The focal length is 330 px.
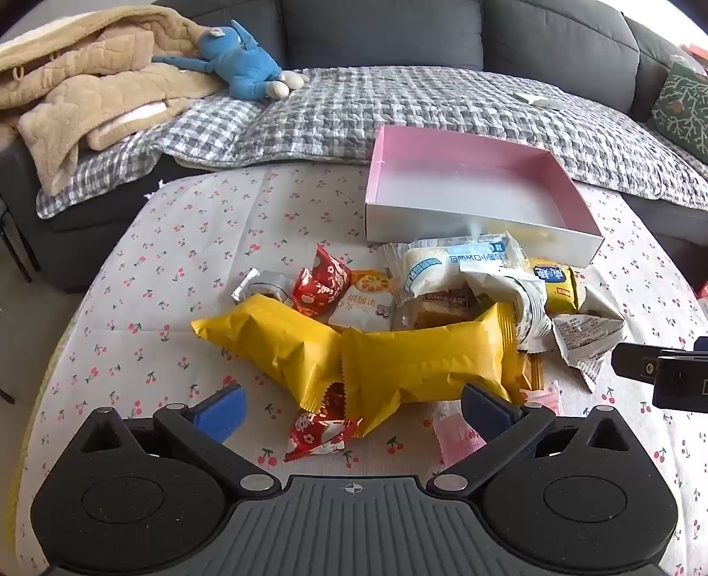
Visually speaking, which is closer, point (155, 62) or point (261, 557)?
point (261, 557)

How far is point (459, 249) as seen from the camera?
248mm

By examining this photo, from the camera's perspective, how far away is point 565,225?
0.342 metres

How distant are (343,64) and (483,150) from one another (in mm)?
578

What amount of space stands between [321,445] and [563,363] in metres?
0.199

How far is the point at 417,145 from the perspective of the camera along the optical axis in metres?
0.419

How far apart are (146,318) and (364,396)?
9.23 inches

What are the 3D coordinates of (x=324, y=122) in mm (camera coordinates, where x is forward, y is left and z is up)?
(450, 48, 282)

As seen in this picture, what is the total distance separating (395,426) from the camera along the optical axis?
0.700 ft

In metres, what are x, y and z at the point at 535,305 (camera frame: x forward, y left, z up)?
(0.200, -0.122, 0.001)

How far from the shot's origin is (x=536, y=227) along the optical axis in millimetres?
276

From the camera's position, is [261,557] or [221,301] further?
[221,301]

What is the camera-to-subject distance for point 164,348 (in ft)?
0.854

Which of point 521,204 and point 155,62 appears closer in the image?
point 521,204

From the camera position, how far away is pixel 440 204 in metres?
0.362

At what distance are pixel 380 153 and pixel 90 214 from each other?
2.065 ft

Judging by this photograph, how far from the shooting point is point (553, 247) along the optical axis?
11.34 inches

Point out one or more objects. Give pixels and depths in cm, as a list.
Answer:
- red wrapper [318, 436]: 18.2 cm
- pale blue-and-white bread pack [451, 266]: 23.9 cm
- pink box [571, 185]: 32.9 cm
